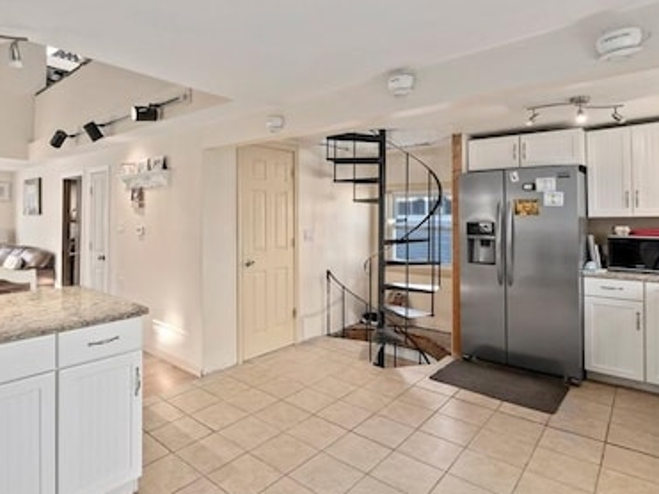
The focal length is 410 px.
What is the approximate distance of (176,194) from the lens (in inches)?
151

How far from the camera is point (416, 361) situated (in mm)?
4209

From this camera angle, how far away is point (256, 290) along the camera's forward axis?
4097mm

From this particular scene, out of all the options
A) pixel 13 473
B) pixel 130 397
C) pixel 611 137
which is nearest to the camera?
pixel 13 473

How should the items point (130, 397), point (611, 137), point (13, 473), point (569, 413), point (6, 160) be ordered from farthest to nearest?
point (6, 160) → point (611, 137) → point (569, 413) → point (130, 397) → point (13, 473)

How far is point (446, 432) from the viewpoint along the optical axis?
2.85m

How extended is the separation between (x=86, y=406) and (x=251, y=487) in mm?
952

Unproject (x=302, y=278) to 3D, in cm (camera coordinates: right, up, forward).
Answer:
(-34, -33, 460)

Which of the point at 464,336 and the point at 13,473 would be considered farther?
the point at 464,336

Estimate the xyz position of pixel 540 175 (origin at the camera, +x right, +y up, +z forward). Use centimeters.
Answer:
(174, 62, 374)

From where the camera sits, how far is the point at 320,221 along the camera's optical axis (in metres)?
4.83

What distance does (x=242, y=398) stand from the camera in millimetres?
3194

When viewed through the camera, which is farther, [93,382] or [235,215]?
[235,215]

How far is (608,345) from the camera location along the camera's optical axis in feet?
12.1

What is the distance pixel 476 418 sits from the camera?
3.05m

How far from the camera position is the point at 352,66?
2.41 m

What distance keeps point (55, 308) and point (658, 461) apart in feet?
11.2

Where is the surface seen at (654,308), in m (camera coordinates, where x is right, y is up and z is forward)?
(2.42, -0.45, 3.51)

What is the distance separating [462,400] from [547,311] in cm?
115

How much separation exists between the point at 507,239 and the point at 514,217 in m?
0.20

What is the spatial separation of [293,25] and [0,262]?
21.9 ft

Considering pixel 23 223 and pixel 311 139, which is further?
pixel 23 223

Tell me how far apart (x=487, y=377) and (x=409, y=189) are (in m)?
2.81
